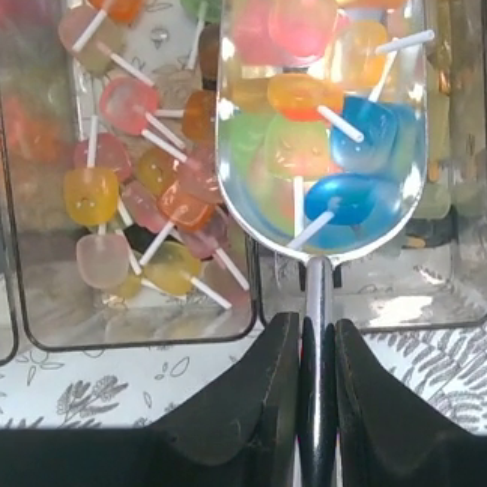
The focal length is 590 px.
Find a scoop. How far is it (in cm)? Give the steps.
Location: (319, 209)
Opposite edges: (236, 221), (406, 221)
Size in pixels = 406 − 236 = 170 px
Real size ≈ 4.4 cm
Distance = focal length × real size / size in pixels = 590 × 4.4 / 170 = 15.3 cm
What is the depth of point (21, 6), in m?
0.220
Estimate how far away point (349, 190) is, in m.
0.152
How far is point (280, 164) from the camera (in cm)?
15.2
